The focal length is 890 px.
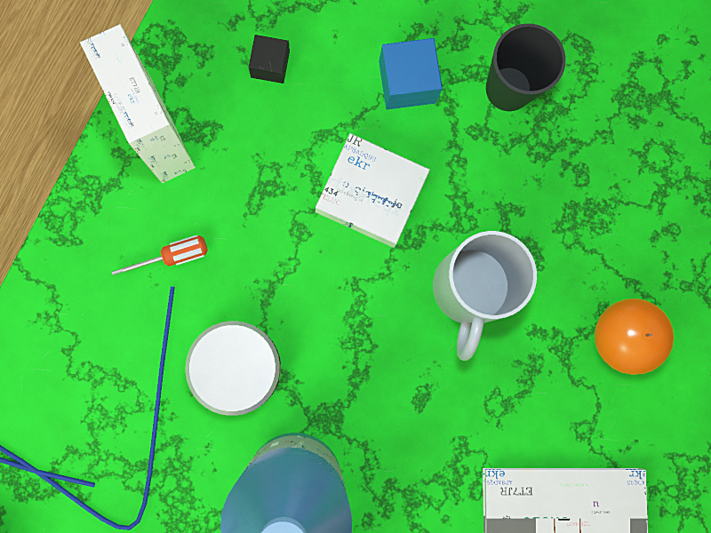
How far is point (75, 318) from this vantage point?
2.740 feet

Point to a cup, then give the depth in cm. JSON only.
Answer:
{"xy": [523, 66], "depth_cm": 86.5}

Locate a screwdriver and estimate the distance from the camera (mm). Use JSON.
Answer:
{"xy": [174, 253], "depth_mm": 826}

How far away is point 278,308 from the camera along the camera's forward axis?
845mm

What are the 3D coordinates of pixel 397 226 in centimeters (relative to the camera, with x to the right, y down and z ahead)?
(3.9, -3.8, 83.1)

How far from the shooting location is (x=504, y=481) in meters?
0.820

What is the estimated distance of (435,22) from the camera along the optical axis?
883 mm

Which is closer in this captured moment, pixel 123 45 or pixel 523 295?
pixel 123 45

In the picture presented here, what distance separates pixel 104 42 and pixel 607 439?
0.572m

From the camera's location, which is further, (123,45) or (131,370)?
(131,370)

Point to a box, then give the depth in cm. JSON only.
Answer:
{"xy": [371, 190], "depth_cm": 83.4}

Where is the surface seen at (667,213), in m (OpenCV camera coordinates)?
(0.305, -0.052, 0.872)

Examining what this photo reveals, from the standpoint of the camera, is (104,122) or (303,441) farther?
(104,122)

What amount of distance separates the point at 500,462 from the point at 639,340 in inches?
6.75

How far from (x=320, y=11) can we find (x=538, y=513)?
0.523 meters

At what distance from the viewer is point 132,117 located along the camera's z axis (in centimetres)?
70.1

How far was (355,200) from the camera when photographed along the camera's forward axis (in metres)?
0.832

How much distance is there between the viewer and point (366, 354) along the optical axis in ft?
2.768

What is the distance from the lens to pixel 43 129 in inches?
58.11

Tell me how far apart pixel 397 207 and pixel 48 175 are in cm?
84.2

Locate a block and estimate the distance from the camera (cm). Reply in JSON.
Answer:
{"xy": [410, 74], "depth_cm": 82.5}
